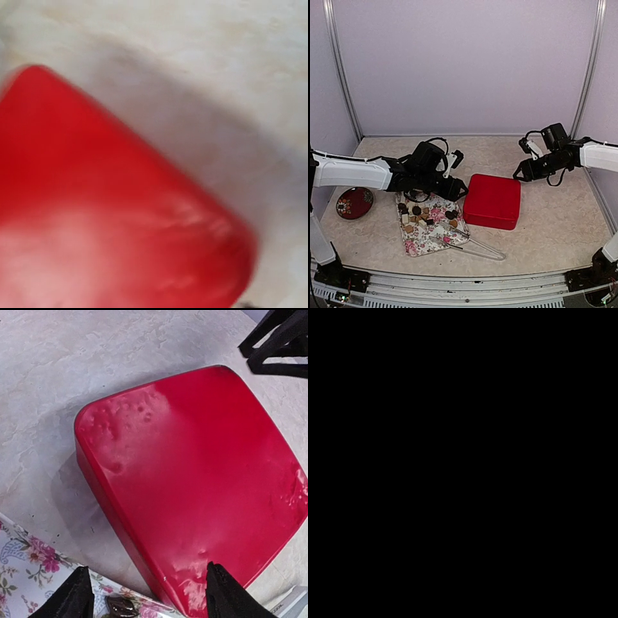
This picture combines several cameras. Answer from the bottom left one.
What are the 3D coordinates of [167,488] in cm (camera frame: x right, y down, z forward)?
(1.0, 1.7, 15.9)

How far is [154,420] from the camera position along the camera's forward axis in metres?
0.174

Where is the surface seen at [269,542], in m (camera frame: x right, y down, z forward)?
(0.098, 0.065, 0.166)

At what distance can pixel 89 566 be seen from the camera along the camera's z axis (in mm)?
179

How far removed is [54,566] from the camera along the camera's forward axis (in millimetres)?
168

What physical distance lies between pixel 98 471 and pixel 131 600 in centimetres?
11.7

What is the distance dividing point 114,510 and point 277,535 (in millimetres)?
139

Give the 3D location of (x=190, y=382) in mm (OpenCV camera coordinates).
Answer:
(34, -76, 200)

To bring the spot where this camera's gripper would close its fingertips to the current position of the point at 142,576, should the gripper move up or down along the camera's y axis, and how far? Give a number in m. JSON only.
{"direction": "down", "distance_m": 0.050}

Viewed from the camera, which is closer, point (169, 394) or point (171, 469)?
point (171, 469)

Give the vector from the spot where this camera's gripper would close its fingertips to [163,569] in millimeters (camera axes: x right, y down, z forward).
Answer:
(9, 18, 44)

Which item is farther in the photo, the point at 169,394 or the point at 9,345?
the point at 9,345

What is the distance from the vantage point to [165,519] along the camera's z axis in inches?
5.93

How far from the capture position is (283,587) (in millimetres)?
223

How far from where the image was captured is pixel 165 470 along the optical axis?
0.534ft

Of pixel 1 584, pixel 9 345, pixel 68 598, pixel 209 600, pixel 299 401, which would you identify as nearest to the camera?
pixel 68 598

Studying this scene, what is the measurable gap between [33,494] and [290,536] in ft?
0.784

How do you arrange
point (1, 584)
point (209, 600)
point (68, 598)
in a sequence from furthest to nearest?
point (1, 584), point (209, 600), point (68, 598)

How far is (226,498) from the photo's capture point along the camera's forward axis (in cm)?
16.9

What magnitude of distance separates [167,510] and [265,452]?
115 mm

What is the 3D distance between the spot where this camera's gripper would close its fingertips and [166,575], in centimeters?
5.0

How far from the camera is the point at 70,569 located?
170 mm

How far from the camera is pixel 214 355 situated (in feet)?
1.074

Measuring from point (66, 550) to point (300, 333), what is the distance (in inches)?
10.57

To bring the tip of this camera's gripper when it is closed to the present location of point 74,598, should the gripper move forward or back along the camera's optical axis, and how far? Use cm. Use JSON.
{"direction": "back", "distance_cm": 2.5}

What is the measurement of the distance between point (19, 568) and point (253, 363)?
0.901 feet

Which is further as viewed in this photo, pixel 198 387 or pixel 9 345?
pixel 9 345
